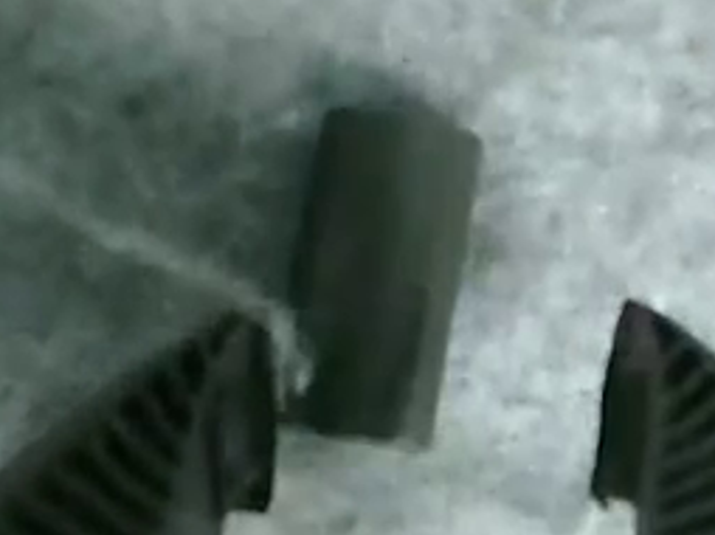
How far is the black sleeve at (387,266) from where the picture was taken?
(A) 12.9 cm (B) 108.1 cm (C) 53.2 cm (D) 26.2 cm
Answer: (A)
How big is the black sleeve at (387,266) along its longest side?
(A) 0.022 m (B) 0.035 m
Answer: (B)
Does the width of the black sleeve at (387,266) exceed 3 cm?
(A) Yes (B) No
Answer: (B)
